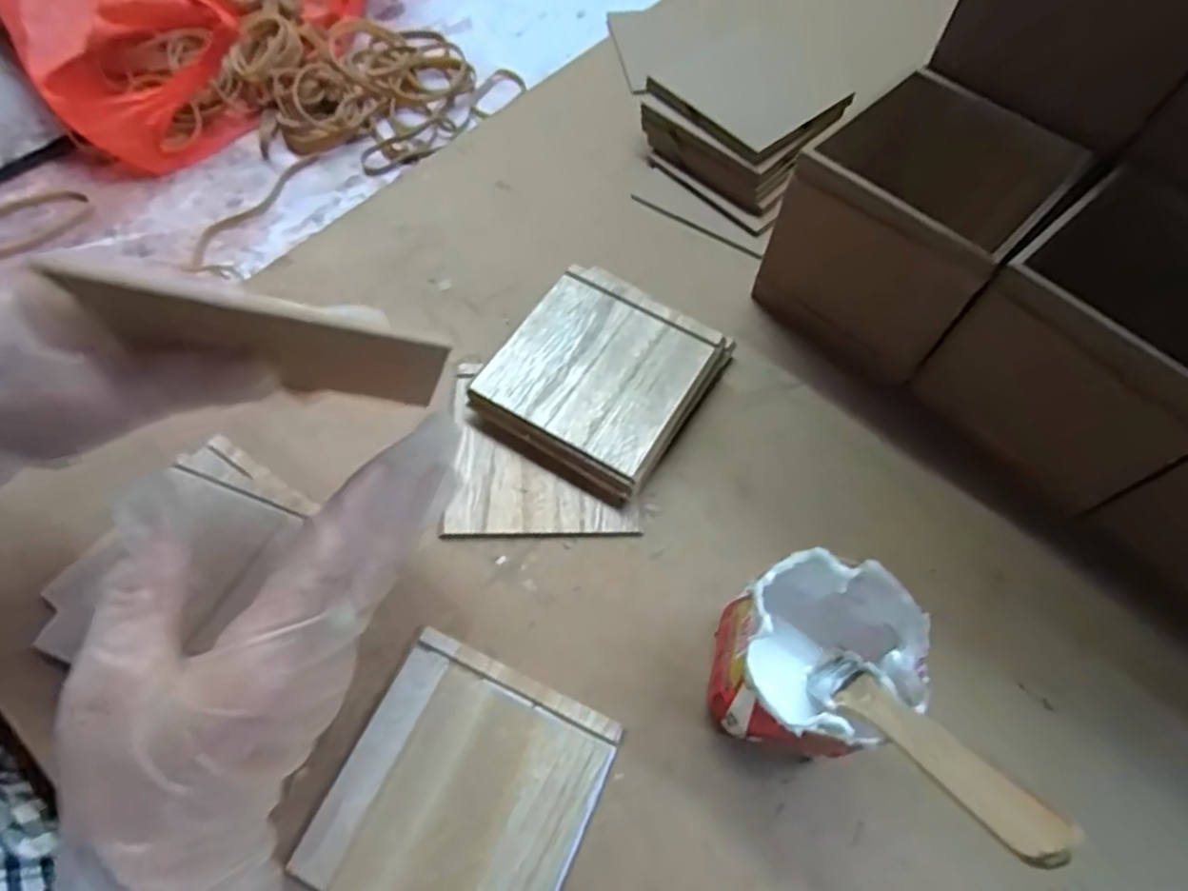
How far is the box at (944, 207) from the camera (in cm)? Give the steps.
Opposite edges: (998, 105), (801, 331)
Real size ≈ 17.8 cm
Size in pixels = √((998 − 801)² + (331 − 105)²) = 300 px
Focal length ≈ 640 px
Distance = focal length × real size ÷ size in pixels = 640 × 17.8 ÷ 300 = 38.0 cm
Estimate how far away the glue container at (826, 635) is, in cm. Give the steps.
Opposite edges: (712, 652), (928, 652)
Real size ≈ 9.2 cm
Size in pixels = 928 − 712 = 216 px
Distance = focal length × real size ÷ size in pixels = 640 × 9.2 ÷ 216 = 27.3 cm
